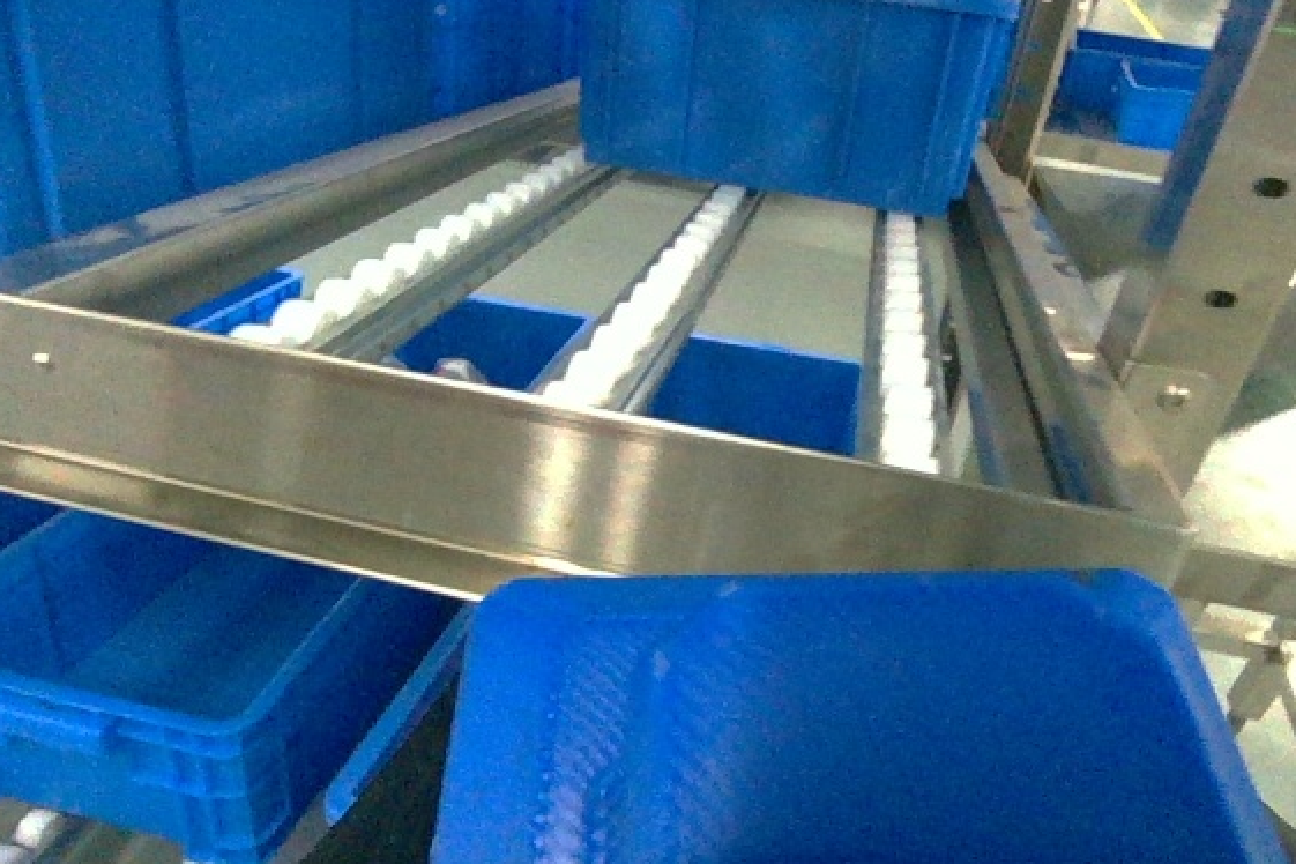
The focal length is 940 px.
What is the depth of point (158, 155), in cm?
51.0
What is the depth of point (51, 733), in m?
0.675
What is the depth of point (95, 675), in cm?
90.6
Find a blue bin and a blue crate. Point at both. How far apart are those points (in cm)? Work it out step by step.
Blue bin: pixel (95, 634), depth ≈ 92.8 cm
Blue crate: pixel (802, 8), depth ≈ 70.8 cm
Offset across the image ≈ 86.1 cm
Depth offset = 92.8 - 70.8 = 22.0 cm
Total distance = sqrt(offset across the image^2 + depth offset^2) = sqrt(86.1^2 + 22.0^2) = 88.9 cm
